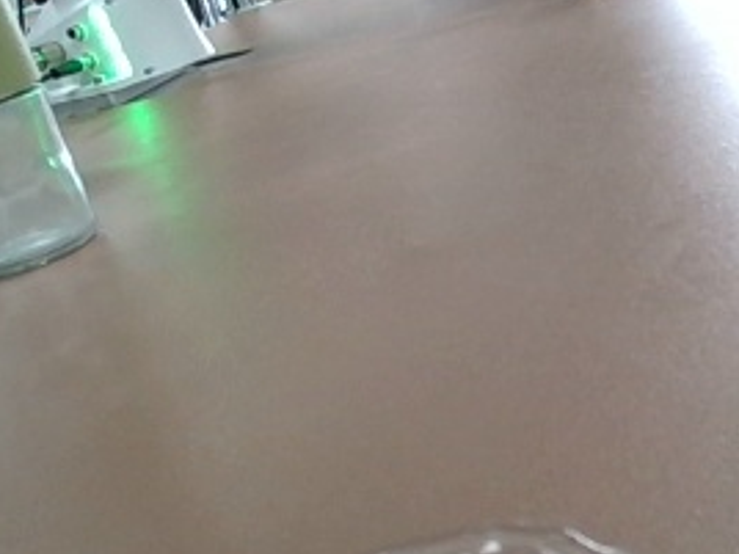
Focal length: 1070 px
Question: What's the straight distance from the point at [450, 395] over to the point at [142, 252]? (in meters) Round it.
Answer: 0.28m

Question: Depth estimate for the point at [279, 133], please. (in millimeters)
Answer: 714mm

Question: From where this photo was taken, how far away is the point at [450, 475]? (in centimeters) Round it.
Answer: 25cm

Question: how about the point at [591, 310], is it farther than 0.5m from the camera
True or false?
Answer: false

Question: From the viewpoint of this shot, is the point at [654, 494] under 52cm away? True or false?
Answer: true

